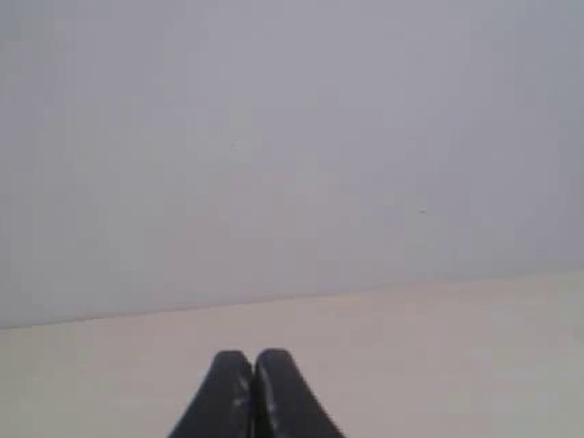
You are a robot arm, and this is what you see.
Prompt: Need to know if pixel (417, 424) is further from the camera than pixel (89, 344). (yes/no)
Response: no

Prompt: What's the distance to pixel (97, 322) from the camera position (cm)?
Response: 69.4 cm

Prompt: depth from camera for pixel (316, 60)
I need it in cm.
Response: 62.8 cm

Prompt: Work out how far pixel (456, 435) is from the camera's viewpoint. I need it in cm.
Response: 47.5 cm

